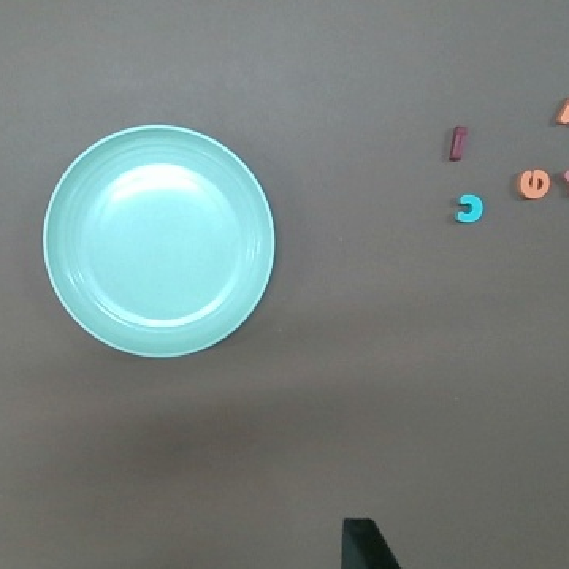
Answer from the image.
### In the left-right direction, how far is the green plate near (x=160, y=241) from the fingers?
2.6 centimetres left or so.

### Compute the up-down displacement of the green plate near (x=160, y=241) from the gripper's pointing axis in the gripper frame.
Looks like 8.0 centimetres up.

### How far should I advance the hand so its fingertips are level with the green plate near (x=160, y=241)?
38.7 centimetres from the fingertips.

